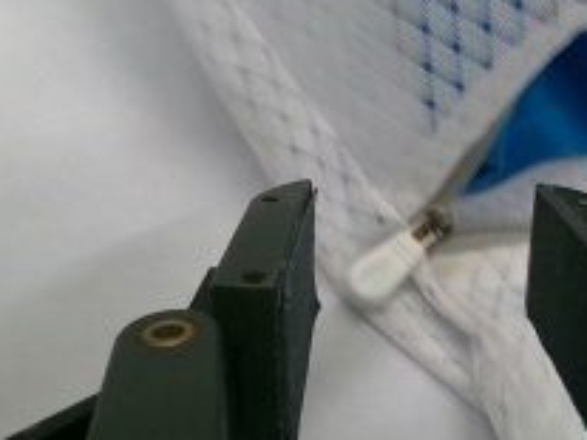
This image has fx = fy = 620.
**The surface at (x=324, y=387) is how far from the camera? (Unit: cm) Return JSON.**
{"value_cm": 12.4}

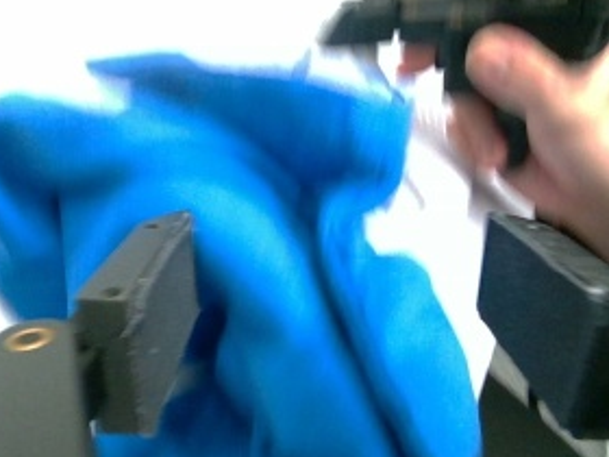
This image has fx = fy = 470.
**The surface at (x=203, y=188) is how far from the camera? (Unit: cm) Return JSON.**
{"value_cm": 11.1}

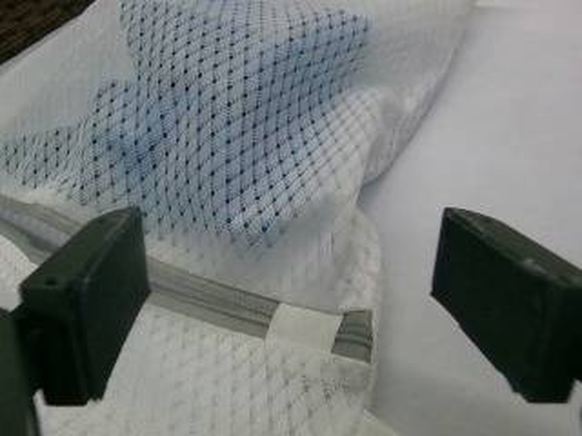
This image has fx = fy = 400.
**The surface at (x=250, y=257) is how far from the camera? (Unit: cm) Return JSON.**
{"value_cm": 15.4}

